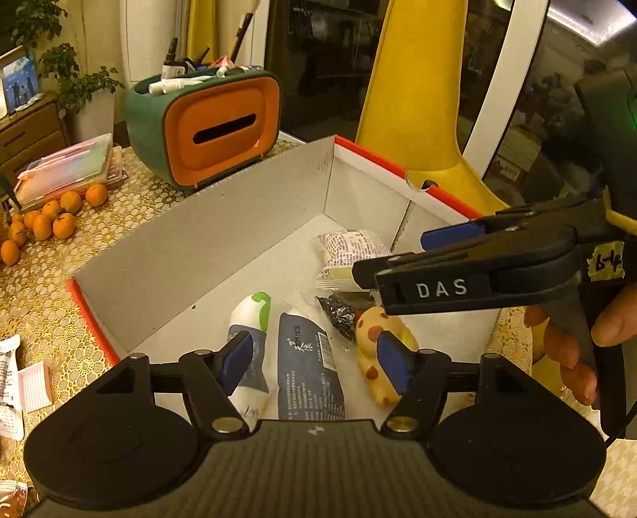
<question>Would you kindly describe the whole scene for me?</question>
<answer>An open box holding several small packaged items sits on a table with a gold patterned covering, and black gripper jaws reach in from the bottom edge. A person's hand holds another black device on the right. Small orange fruits, a green and orange container and a potted plant are on the left, with dark glass panes behind.</answer>
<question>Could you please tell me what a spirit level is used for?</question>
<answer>Checking whether a surface is level</answer>
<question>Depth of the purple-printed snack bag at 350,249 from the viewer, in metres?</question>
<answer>0.261</answer>
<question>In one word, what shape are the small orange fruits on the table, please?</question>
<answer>Round</answer>
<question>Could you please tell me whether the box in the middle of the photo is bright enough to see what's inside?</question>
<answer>Yes, the inside of the box is lit well enough to make out the items in it.</answer>
